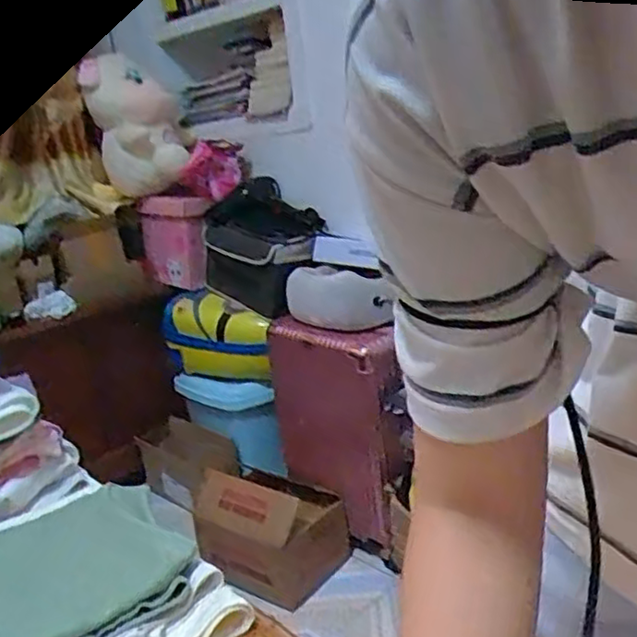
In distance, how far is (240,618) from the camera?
25.90 inches

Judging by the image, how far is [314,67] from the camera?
5.416ft

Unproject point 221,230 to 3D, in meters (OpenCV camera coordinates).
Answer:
(-0.246, -0.222, 1.717)

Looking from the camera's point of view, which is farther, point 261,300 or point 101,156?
point 101,156

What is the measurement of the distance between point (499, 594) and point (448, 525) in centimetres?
4.2

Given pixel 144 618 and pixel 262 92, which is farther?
pixel 262 92

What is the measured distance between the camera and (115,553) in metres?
1.005

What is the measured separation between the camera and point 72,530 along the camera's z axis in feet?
3.006

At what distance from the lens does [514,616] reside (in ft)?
1.143

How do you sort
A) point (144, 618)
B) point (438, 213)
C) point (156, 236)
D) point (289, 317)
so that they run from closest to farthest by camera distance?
point (144, 618), point (289, 317), point (438, 213), point (156, 236)

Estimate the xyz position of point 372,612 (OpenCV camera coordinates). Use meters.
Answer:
(0.115, 0.624, 1.445)

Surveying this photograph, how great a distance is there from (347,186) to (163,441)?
2.871 feet

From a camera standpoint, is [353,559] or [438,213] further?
[438,213]

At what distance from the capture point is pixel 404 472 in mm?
1397

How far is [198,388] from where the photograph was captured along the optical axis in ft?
5.856

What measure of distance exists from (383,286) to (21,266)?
2.975 ft

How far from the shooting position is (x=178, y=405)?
2120 mm

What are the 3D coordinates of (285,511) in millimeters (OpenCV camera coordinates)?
(-68, 402, 1414)

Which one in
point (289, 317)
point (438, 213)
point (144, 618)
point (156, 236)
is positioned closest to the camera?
point (144, 618)

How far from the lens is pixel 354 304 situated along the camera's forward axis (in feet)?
5.378

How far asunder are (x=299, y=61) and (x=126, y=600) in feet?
4.106

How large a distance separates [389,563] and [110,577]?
751 millimetres

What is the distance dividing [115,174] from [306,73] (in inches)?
24.90
